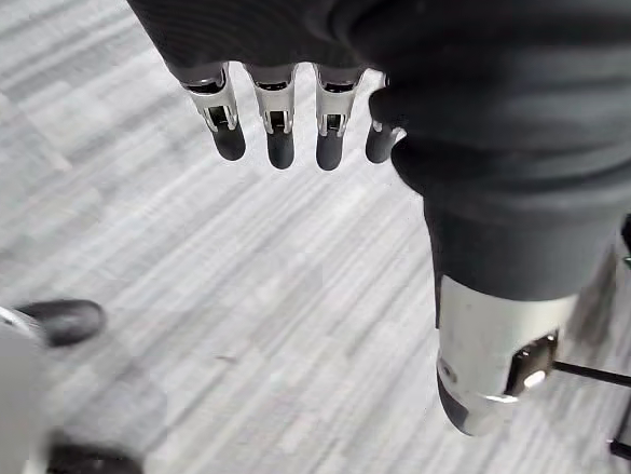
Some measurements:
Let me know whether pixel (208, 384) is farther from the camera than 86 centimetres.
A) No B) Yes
A) No
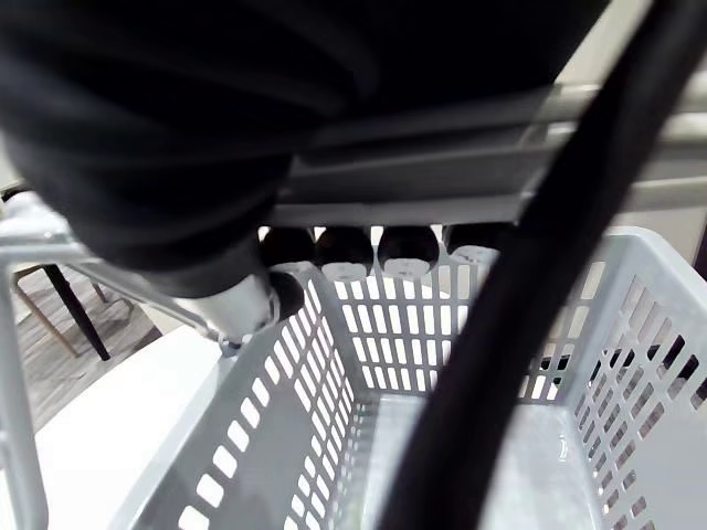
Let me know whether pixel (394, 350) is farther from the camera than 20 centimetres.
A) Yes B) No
A) Yes
